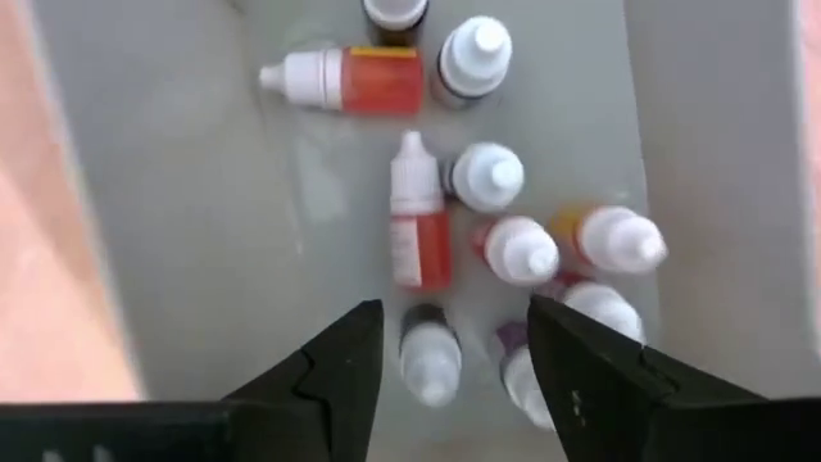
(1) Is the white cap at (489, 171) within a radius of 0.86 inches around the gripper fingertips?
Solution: no
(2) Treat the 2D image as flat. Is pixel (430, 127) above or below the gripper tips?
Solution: above
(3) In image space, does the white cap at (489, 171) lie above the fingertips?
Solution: yes
